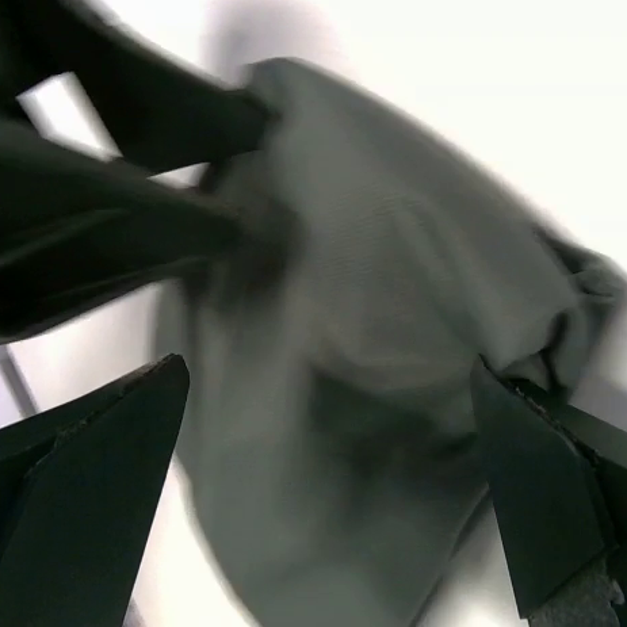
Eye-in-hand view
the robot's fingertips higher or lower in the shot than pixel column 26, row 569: Higher.
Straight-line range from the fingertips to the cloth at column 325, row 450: 5.9 centimetres.
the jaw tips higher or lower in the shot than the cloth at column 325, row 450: Higher.
